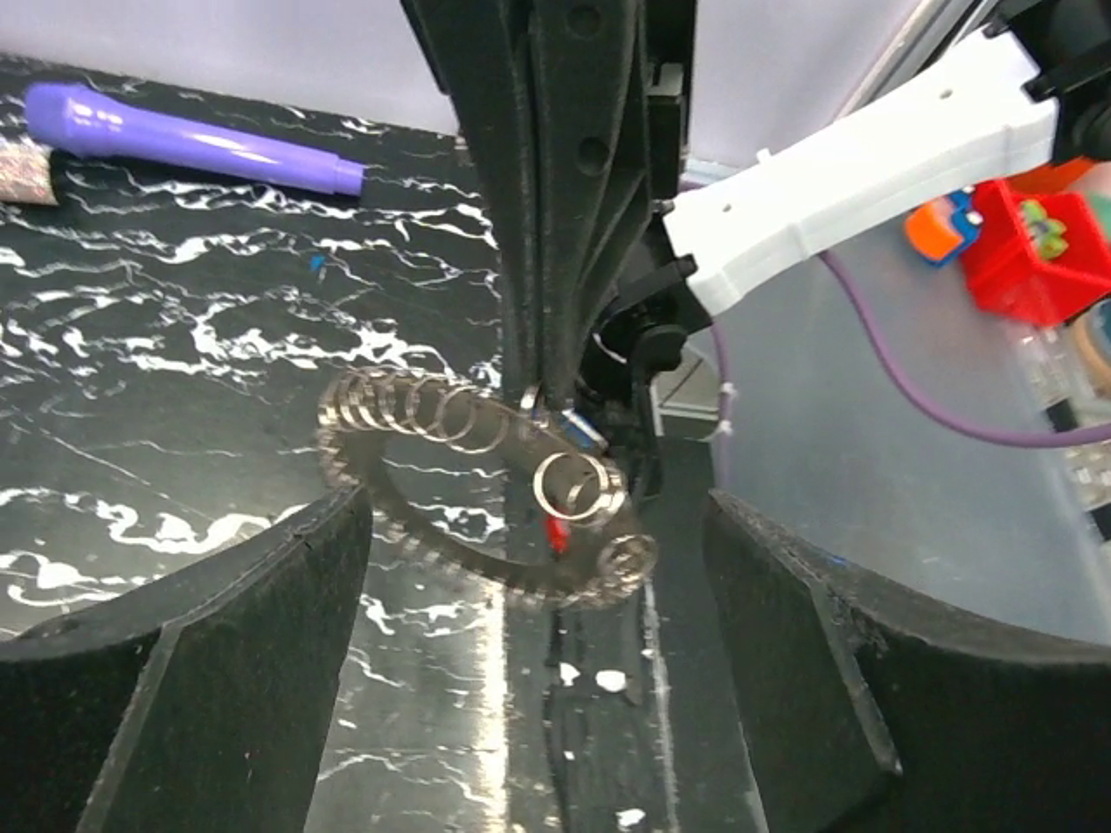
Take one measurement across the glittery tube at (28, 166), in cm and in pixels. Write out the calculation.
Physical span ≈ 3.9 cm
Opposite edges: (28, 143), (28, 202)
Span in pixels = 202 - 143 = 59 px
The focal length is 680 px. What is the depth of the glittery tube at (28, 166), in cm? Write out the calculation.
Depth = focal length × physical span / span in pixels = 680 × 3.9 / 59 = 44.9 cm
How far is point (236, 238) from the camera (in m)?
0.512
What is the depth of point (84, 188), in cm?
49.8
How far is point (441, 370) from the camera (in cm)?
50.4
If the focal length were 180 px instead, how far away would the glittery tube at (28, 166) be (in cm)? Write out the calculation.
Depth = focal length × physical span / span in pixels = 180 × 3.9 / 59 = 11.9 cm
